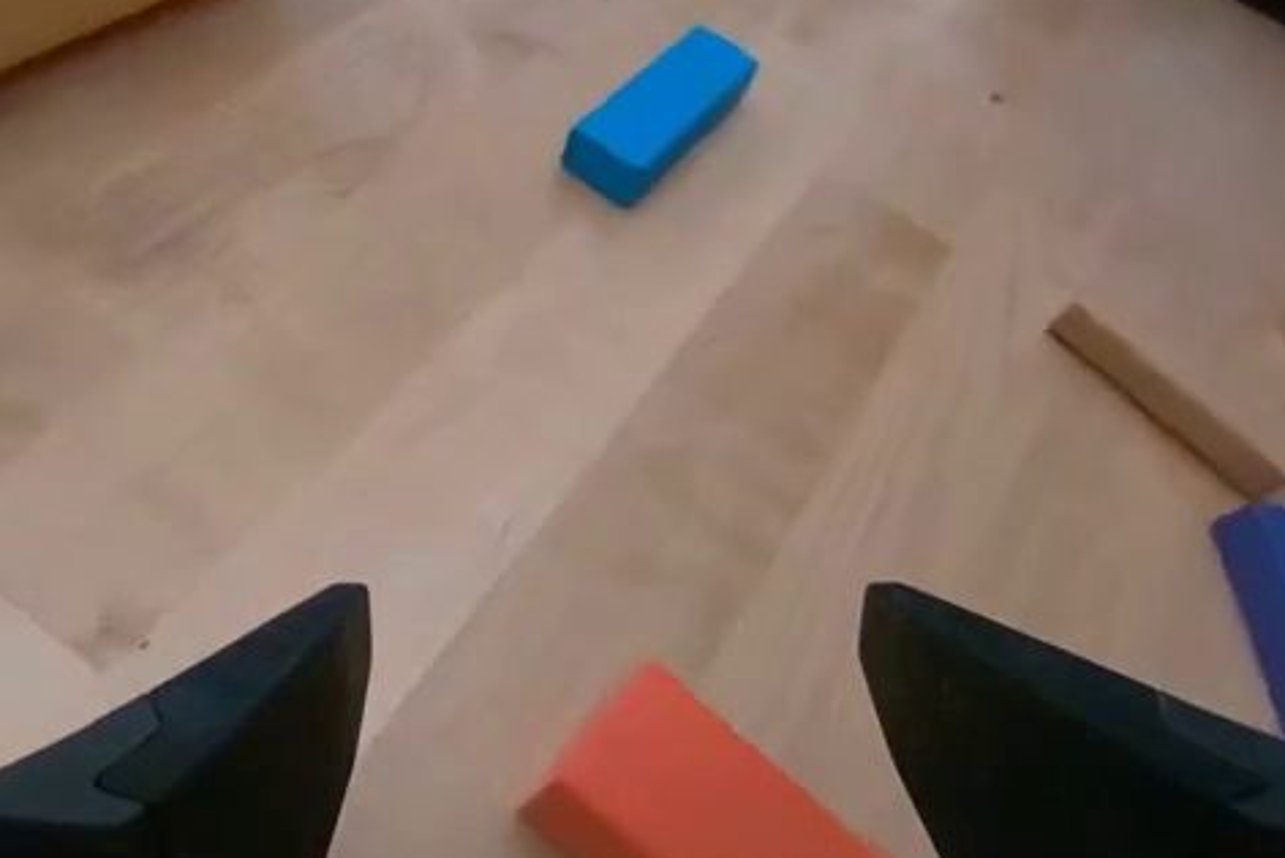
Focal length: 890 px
What's the depth to the orange-red block? Answer in inches. Round it.
Answer:
It's 6 inches away.
Width across the blue brick at (662, 113), please. Answer in inches. Round it.
Answer:
I'd estimate 1 inch.
